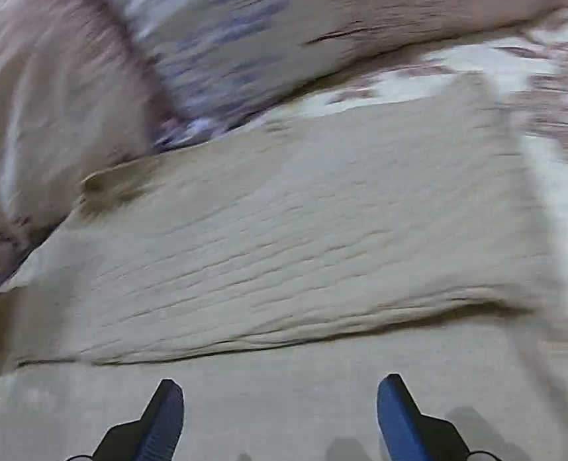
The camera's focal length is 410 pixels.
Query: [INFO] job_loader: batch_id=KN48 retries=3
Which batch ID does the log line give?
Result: The batch ID is KN48.
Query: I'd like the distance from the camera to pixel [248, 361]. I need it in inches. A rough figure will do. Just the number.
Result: 7
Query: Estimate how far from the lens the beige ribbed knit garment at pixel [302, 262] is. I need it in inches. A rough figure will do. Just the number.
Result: 8
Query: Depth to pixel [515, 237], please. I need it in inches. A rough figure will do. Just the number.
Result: 6
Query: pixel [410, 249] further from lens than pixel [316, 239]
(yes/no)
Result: no
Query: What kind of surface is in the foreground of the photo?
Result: It is a plain, pale fabric-covered surface.
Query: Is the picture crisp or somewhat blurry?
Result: It is somewhat blurry, with soft detail throughout.
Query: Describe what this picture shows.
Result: A folded beige cloth item lies flat in front of some patterned, cushion-like fabric, with two dark gripper fingertips at the bottom edge.
